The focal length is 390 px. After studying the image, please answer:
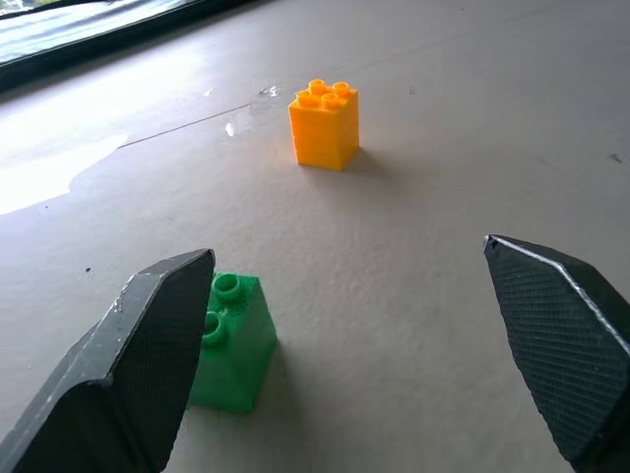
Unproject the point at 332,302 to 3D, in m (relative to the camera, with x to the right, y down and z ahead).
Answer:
(0.007, 0.027, 0.162)

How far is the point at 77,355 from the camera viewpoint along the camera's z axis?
6.1 cm

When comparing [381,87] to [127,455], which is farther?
[381,87]

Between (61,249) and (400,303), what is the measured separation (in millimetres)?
182

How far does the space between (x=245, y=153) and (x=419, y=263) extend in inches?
5.85

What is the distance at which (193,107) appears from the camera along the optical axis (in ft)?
1.107

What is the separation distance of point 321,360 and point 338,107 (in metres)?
0.142

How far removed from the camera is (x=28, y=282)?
193mm

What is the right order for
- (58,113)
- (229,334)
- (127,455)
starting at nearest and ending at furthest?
(127,455) < (229,334) < (58,113)

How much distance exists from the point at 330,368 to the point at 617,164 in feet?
0.641

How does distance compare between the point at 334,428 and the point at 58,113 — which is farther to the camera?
the point at 58,113

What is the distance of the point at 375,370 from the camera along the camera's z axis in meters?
0.137

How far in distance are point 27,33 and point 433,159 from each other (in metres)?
0.501

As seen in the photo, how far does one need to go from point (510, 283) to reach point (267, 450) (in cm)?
8.8

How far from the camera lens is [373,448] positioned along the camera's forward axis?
0.387ft

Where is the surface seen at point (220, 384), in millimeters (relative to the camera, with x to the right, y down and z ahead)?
(-30, 47, 123)

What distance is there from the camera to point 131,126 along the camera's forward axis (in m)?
0.324

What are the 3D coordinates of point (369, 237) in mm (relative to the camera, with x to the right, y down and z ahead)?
(26, 0, 189)

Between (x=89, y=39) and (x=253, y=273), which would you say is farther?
(x=89, y=39)

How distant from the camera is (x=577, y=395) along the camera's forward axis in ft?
0.220

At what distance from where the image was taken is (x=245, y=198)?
22.5 cm

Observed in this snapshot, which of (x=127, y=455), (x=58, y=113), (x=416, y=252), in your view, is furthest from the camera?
(x=58, y=113)

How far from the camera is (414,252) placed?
17.8 cm
